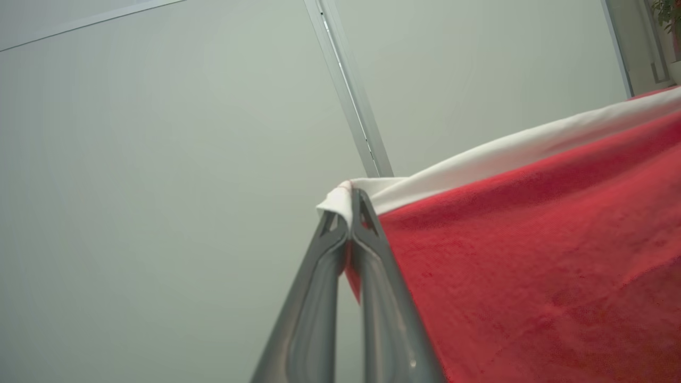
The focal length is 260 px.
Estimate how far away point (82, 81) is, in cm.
47.9
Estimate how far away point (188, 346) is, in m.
0.551
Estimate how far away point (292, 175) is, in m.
0.604
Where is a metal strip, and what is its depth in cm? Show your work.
Location: (325, 19)
Opposite edges: (336, 92), (361, 83)
Span in the image = √((361 − 336)² + (92 − 83)²) = 27 px
True span ≈ 6.5 cm
Depth = focal length × true span ÷ span in the image = 260 × 6.5 ÷ 27 = 62.6 cm
